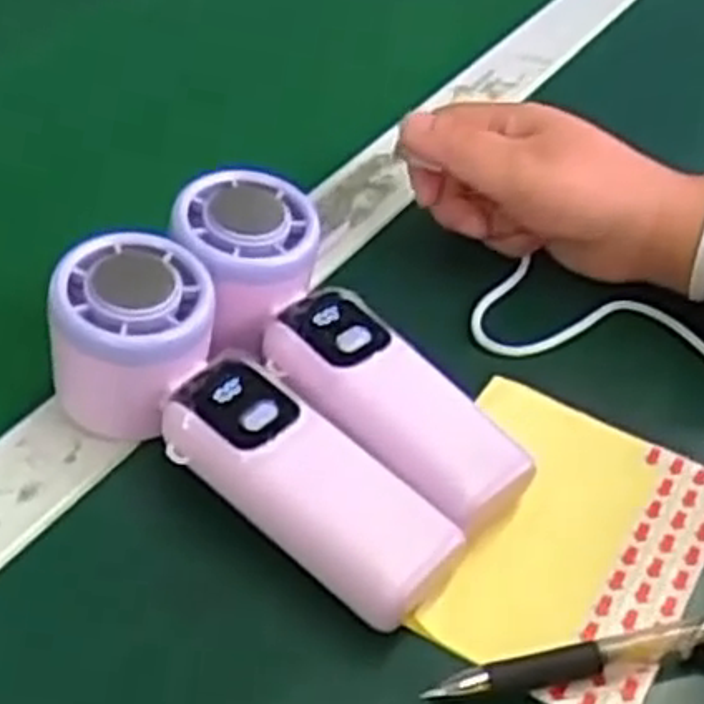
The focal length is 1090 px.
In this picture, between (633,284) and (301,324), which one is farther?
(633,284)

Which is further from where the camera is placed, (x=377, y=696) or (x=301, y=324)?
(x=301, y=324)

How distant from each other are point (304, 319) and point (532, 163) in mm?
114

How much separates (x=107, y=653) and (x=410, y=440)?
11.9cm

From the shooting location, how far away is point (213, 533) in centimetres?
35.5

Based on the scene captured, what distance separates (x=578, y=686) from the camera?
336 millimetres

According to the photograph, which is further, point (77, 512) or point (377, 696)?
point (77, 512)

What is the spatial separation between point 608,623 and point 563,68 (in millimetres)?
367

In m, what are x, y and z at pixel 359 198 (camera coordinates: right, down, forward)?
(0.003, -0.072, 0.515)

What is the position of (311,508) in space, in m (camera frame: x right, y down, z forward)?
(-0.013, 0.050, 0.346)

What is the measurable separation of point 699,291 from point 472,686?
0.208 metres

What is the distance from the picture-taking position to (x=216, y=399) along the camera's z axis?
367mm

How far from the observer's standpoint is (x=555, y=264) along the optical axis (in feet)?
1.583

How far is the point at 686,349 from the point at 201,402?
20.8 cm

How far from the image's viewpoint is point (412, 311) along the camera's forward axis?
464 mm

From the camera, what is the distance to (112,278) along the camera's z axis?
14.77 inches

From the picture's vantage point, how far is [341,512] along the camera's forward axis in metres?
0.346

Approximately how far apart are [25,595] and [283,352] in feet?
0.389

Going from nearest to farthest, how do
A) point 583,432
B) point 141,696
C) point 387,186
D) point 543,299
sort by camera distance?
point 141,696 → point 583,432 → point 543,299 → point 387,186

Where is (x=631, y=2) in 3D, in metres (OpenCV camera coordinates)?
(0.174, -0.217, 0.682)

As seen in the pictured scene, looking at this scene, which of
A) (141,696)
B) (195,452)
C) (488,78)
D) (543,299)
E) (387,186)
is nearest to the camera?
(141,696)

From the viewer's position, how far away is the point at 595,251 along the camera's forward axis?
45.6cm

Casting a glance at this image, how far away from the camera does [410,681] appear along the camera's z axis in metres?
0.336
